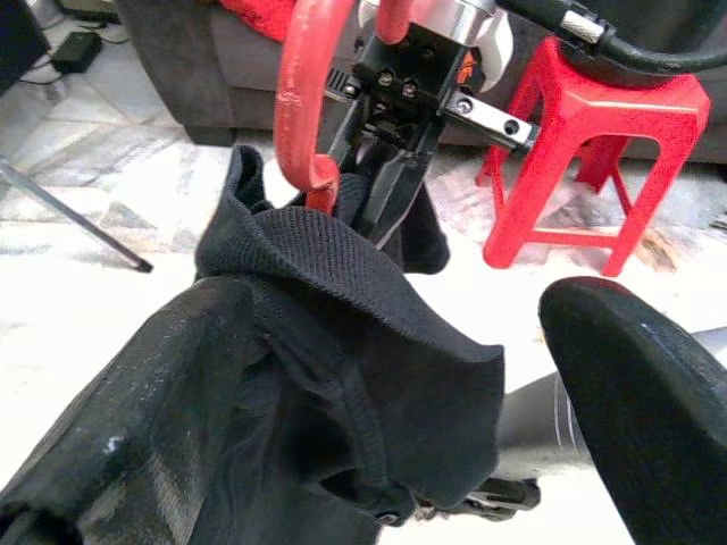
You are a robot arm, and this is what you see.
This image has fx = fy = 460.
<question>what is distance of the surface at [21, 225] to the camera</question>
<answer>1.095 metres.</answer>
<question>How far away does the surface at [135, 258] sit from the point where this was shot?</question>
<answer>1.010 metres.</answer>
<question>distance camera the surface at [117, 229]</question>
<answer>1.100 metres.</answer>
<question>What's the depth of the surface at [678, 248] in this frame?</question>
<answer>1.165 metres.</answer>
<question>If I'm looking through this camera, how far away is the surface at [138, 189]?</question>
<answer>1.182 metres.</answer>
<question>the depth at the surface at [168, 370]?</question>
<answer>0.064 metres.</answer>
<question>In this picture, how far from the camera is the surface at [302, 343]?</question>
<answer>0.117 metres.</answer>
